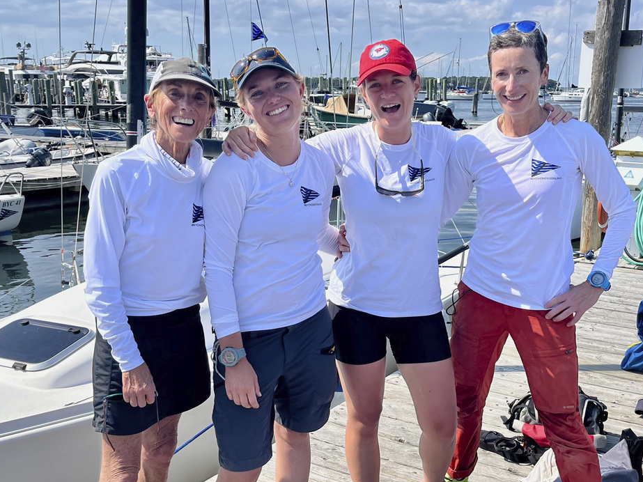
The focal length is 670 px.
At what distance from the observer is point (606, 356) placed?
4.80 metres

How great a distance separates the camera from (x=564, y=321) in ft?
7.84

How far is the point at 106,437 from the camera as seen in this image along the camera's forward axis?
2242 mm

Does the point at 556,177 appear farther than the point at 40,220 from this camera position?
No

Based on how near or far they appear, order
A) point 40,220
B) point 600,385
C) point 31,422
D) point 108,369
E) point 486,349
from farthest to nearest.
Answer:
point 40,220 → point 600,385 → point 31,422 → point 486,349 → point 108,369

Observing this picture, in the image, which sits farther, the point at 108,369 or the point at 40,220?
the point at 40,220

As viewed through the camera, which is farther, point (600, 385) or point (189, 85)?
point (600, 385)

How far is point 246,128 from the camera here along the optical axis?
2338 mm

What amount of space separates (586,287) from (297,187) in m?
1.10

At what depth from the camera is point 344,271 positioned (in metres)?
2.60

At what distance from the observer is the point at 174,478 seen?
4.21m

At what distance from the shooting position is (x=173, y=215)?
2.27 metres

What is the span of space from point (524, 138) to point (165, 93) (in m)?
1.29

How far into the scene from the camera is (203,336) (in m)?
2.40

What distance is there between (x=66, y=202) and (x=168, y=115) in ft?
61.7

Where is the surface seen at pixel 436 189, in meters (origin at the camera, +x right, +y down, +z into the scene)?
(0.43, -0.19, 2.51)

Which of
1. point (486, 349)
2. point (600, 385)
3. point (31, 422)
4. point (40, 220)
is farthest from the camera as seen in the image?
point (40, 220)

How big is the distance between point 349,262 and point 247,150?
0.61 meters

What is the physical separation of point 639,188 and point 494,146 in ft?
28.5

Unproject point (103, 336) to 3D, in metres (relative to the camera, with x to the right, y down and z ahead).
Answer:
(-0.69, 0.30, 2.16)

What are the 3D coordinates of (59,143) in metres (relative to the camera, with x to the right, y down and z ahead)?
(-8.68, -3.20, 23.22)

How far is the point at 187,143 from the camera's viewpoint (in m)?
2.36

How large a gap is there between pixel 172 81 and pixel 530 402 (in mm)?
2707
